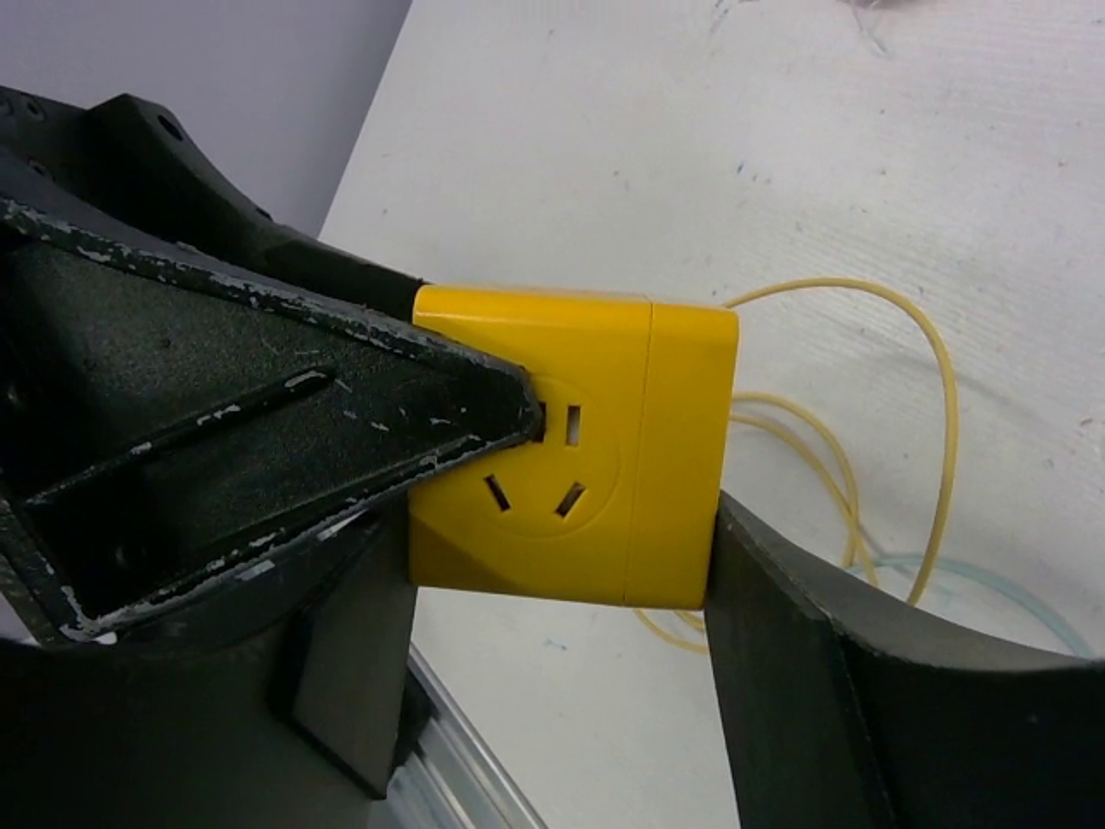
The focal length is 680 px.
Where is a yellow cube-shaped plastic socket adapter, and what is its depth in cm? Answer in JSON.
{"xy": [596, 510], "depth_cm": 12.5}
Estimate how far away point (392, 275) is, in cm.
17.4
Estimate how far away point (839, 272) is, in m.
0.299
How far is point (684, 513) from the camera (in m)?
0.124
